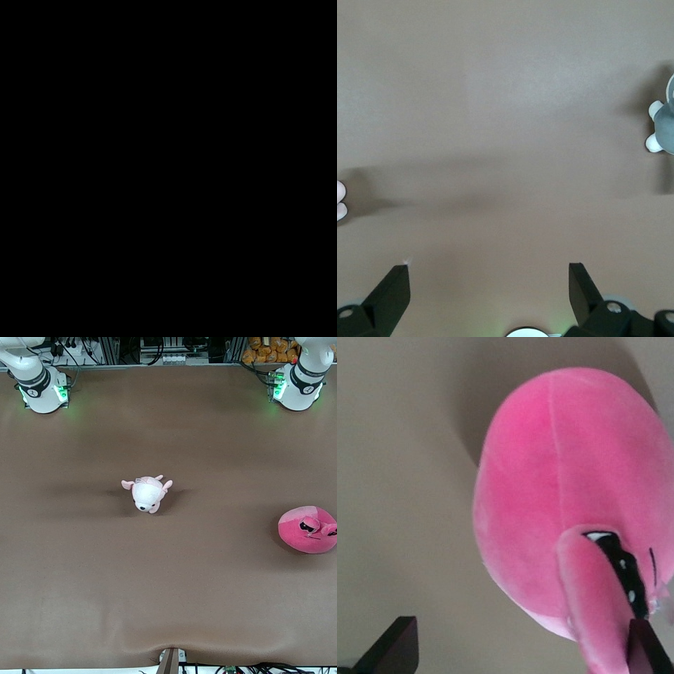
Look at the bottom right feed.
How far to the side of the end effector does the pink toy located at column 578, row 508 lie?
Right 2.5 cm.
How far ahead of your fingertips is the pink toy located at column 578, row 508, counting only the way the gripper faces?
Around 2.0 cm.
